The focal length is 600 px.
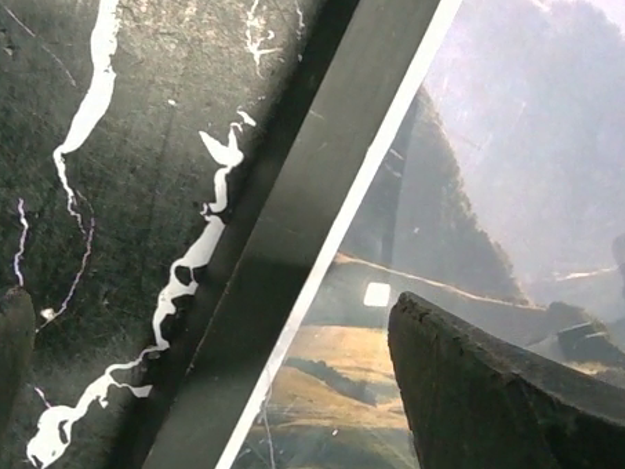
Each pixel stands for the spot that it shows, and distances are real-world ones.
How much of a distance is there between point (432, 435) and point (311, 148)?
0.249 ft

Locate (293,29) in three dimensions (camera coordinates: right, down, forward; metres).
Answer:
(-0.005, -0.054, 0.158)

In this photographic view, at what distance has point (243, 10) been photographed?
0.151 metres

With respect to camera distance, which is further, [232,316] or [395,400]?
[395,400]

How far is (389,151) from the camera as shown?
0.173 m

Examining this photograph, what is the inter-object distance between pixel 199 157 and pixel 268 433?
0.087 meters

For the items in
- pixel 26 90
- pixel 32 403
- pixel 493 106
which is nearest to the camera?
pixel 26 90

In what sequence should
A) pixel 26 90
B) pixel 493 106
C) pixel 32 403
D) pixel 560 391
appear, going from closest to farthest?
pixel 560 391, pixel 26 90, pixel 32 403, pixel 493 106

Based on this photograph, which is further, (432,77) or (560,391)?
(432,77)

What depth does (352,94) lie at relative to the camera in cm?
15.7

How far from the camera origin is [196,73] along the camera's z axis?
0.151 meters

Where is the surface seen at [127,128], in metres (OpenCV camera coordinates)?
(-0.047, -0.027, 0.147)

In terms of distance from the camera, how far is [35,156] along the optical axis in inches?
5.51

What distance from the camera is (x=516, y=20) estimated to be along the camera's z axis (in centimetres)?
17.6

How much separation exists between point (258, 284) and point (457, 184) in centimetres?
6.7

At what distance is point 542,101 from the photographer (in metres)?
0.188

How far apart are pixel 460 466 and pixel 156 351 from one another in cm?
9.0

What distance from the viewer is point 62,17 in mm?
134

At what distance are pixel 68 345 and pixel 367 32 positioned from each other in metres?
0.116

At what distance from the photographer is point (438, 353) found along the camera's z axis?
0.409ft

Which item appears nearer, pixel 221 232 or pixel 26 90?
pixel 26 90

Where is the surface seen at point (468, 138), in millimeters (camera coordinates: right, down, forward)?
(44, -28, 181)

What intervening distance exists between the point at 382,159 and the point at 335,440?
0.089m
